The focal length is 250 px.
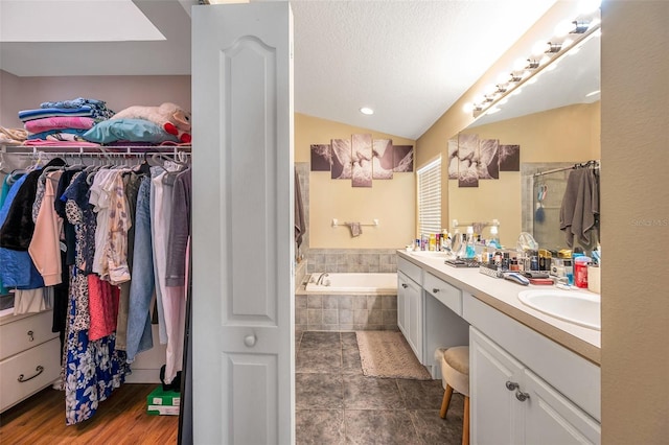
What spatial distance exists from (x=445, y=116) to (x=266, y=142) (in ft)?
7.99

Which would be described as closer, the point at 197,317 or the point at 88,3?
the point at 197,317

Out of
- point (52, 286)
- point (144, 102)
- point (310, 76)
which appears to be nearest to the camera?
point (52, 286)

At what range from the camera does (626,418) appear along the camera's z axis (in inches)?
19.5

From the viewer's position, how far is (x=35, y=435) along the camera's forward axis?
143 cm

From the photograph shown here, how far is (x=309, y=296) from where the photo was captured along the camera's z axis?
2.86m

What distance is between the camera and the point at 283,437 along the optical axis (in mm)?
964

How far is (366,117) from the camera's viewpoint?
329 cm

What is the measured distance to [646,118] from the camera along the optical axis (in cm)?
47

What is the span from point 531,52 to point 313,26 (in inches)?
55.0

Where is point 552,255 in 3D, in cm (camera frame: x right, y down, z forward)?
(122, 18, 139)

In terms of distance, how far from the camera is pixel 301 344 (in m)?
2.57

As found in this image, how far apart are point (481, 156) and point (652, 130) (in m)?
1.76

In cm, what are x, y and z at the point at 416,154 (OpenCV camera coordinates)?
(123, -103, 373)

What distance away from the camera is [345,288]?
296 centimetres

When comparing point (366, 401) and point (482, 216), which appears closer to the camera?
point (366, 401)

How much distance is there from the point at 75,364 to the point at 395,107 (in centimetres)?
329

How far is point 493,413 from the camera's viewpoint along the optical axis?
1031mm

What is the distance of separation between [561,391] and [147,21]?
2661 millimetres

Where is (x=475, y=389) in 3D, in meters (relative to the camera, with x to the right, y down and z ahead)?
(0.66, 0.79, 1.17)

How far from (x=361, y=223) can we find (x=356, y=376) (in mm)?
2196

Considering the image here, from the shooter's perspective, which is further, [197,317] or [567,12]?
[567,12]

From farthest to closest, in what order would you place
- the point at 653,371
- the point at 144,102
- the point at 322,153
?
the point at 322,153 > the point at 144,102 > the point at 653,371
